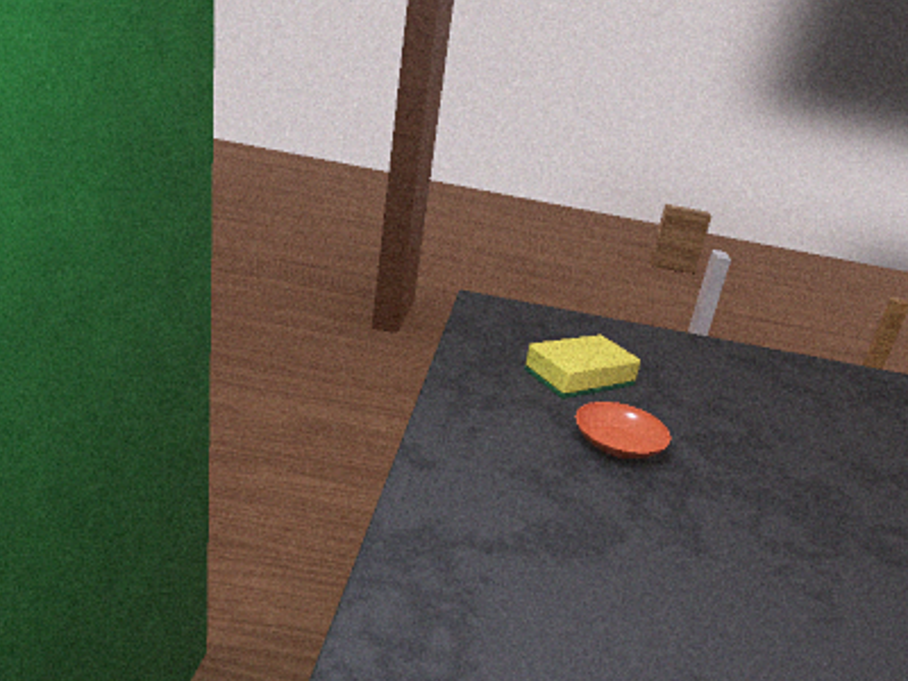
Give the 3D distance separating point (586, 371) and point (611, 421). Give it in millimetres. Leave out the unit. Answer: 68
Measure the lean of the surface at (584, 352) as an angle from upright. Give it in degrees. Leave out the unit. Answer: 90
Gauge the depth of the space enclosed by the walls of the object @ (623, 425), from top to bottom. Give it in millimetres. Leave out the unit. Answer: 17
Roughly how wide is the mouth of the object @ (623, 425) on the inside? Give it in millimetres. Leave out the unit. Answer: 87
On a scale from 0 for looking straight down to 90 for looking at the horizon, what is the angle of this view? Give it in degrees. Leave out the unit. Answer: 66
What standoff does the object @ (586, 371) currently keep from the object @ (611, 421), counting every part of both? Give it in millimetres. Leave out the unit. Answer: 47
